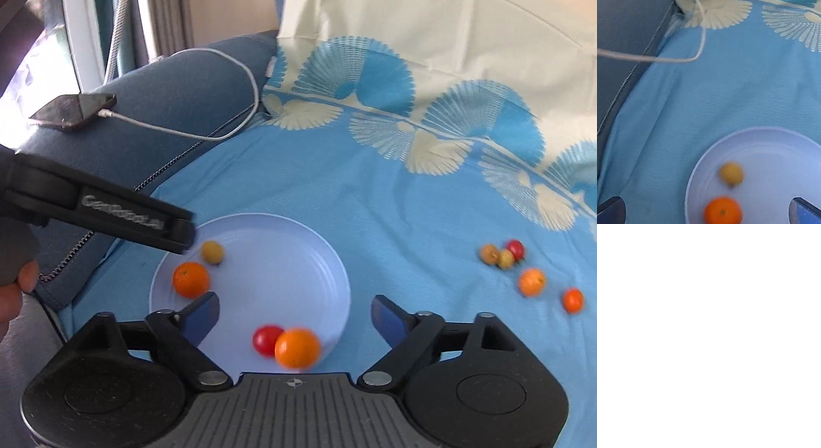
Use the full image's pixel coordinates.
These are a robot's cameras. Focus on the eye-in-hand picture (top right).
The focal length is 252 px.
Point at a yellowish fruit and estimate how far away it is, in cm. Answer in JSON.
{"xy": [731, 173], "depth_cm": 27.0}
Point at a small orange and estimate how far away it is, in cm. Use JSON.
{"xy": [723, 214], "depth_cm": 23.1}
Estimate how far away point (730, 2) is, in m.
0.497
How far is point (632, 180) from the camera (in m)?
0.276
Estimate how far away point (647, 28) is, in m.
0.346
